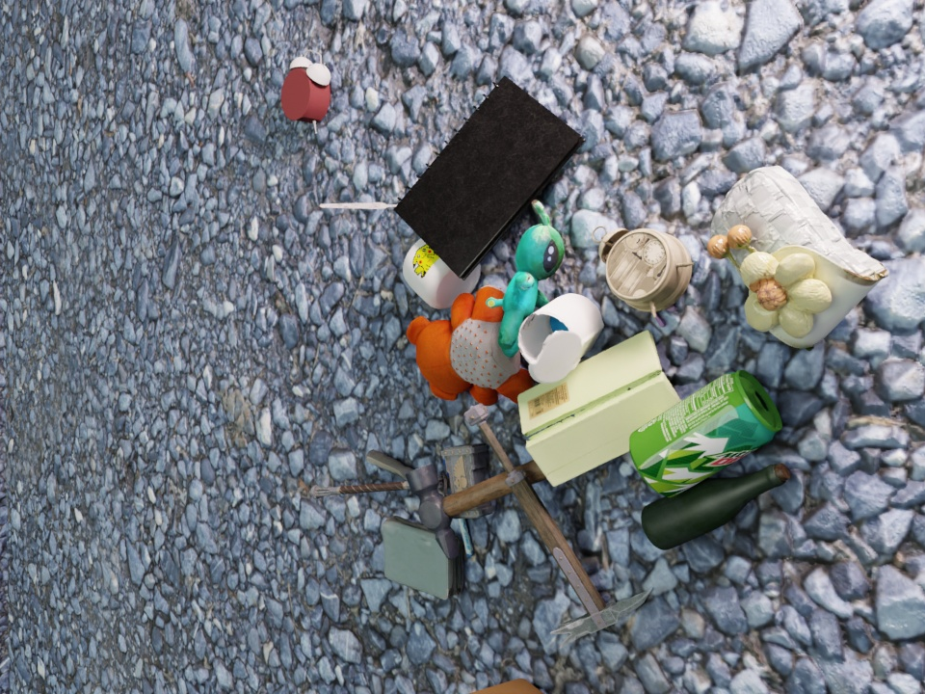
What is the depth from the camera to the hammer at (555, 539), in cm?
109.1
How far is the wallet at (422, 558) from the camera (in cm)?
129.4
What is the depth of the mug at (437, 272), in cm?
120.9
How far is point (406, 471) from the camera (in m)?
1.32
